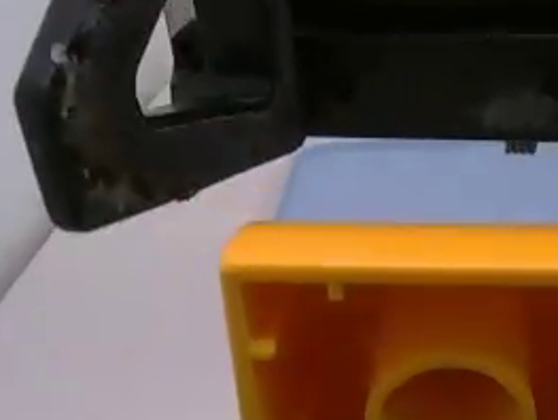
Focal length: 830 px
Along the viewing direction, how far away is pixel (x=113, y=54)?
0.079 m.
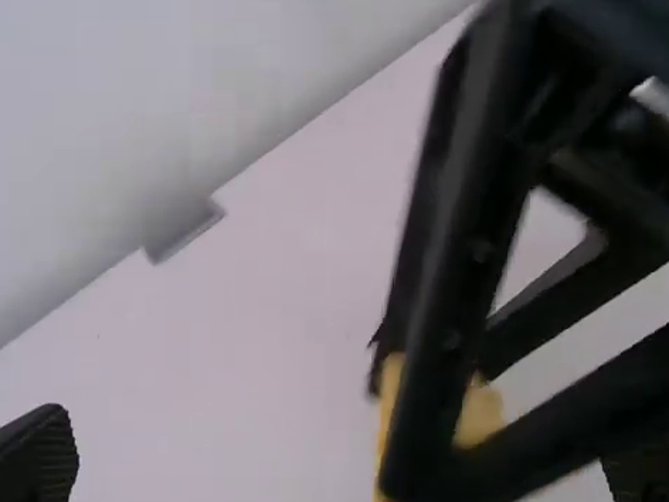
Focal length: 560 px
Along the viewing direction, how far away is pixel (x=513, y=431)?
0.087 m.
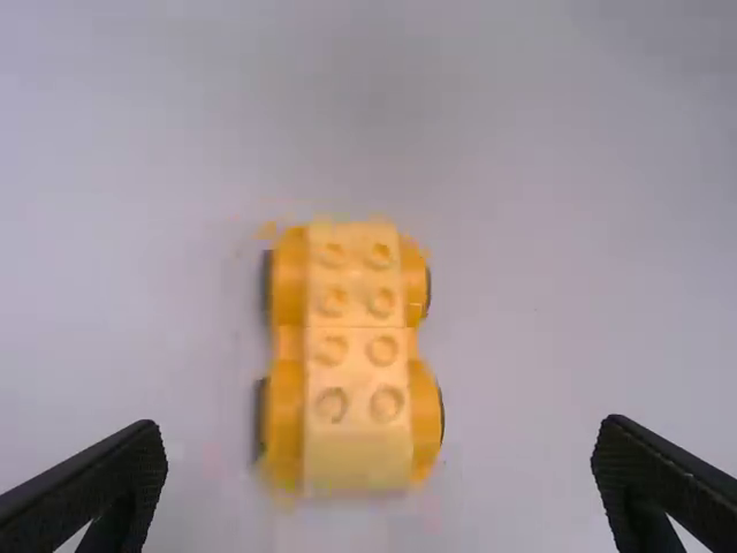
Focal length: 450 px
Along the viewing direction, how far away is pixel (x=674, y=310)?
0.214 m.
